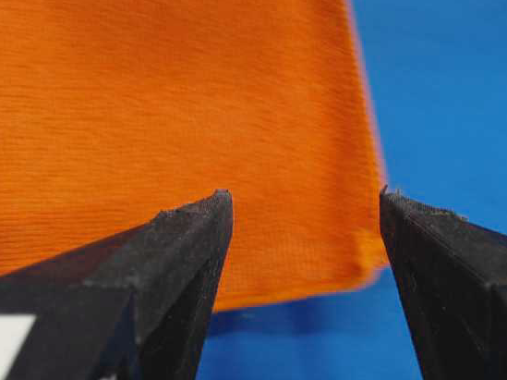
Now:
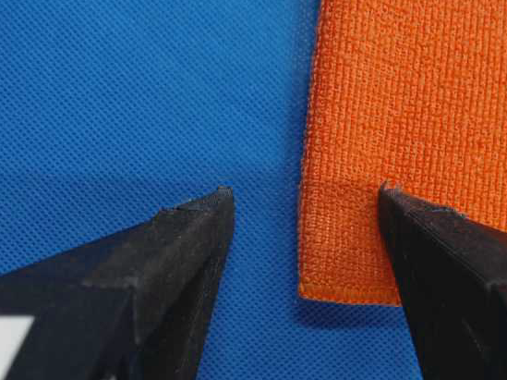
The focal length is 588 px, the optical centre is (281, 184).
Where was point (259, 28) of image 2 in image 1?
out of view
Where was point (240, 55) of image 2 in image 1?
out of view
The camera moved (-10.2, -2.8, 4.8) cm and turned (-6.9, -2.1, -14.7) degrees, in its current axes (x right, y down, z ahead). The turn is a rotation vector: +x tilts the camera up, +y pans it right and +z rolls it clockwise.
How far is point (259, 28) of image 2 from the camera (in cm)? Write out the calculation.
In image 1: out of view, so can't triangulate
Depth by eye ≈ 16.3 cm
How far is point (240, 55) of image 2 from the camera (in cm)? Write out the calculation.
In image 1: out of view, so can't triangulate
Depth by eye ≈ 16.2 cm
